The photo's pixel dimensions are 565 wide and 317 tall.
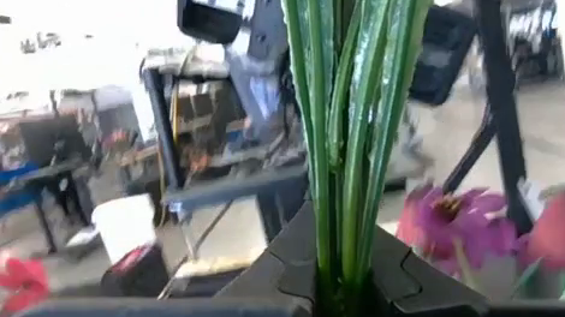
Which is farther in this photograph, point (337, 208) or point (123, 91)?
point (123, 91)

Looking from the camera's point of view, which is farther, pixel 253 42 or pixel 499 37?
pixel 499 37

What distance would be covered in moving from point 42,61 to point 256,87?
356.0cm

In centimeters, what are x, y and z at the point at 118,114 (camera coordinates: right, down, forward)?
(-171.8, -46.1, 409.9)

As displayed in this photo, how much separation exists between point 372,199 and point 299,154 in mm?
1158

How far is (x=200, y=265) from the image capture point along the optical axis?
934 mm

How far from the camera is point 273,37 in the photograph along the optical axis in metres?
0.228

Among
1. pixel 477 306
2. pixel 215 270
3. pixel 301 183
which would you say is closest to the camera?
pixel 477 306

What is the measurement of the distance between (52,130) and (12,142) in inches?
15.68

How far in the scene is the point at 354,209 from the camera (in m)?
0.081

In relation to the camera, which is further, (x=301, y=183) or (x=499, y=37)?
(x=301, y=183)

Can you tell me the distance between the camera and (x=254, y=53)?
0.244m

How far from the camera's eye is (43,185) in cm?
400.5

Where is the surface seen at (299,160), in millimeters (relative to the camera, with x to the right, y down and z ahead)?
(54, 5, 1199)

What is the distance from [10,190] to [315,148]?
4786mm

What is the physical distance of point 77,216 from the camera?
13.613 feet

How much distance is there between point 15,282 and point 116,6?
4052mm

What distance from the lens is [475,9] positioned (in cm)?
66.4

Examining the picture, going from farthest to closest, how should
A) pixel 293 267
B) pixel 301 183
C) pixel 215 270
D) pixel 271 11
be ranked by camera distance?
pixel 301 183 → pixel 215 270 → pixel 271 11 → pixel 293 267

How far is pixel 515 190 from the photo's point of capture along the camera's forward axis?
2.366ft

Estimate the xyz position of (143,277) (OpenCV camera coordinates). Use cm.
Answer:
(-89.8, 77.4, 254.8)

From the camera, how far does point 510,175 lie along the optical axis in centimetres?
71.9

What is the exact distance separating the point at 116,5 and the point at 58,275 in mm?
2611
